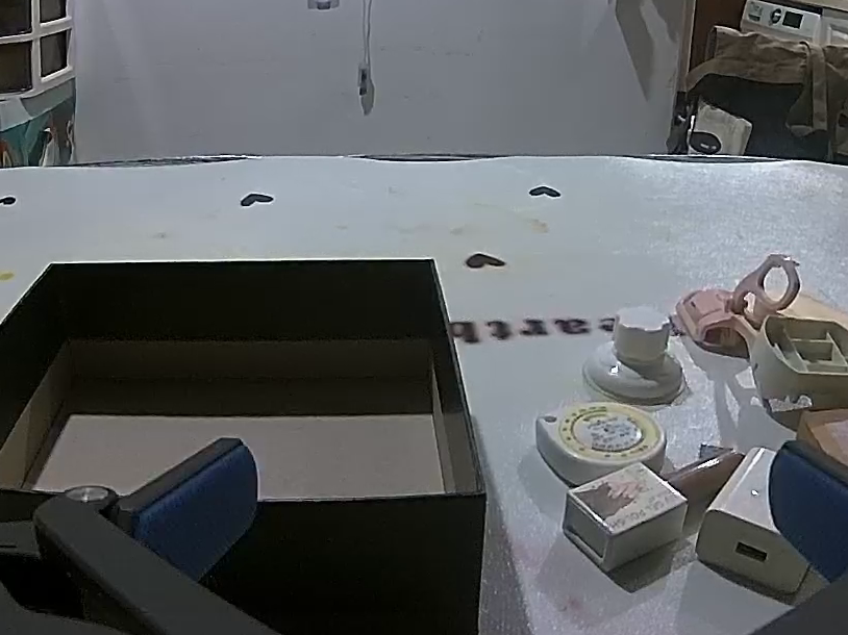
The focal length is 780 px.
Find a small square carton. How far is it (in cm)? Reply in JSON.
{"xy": [625, 511], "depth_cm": 28.4}
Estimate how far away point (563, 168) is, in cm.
76.8
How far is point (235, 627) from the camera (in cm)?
6.6
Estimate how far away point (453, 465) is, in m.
0.288
